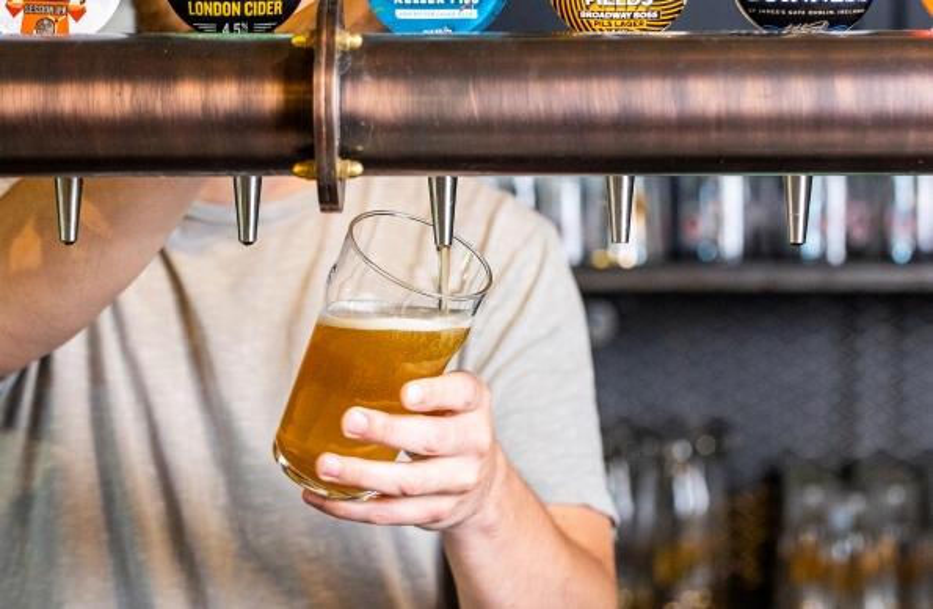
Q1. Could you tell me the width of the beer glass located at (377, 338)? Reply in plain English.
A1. About 0.08 m, judging by the image.

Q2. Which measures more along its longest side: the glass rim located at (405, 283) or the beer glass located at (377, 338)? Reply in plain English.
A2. It'd be the beer glass.

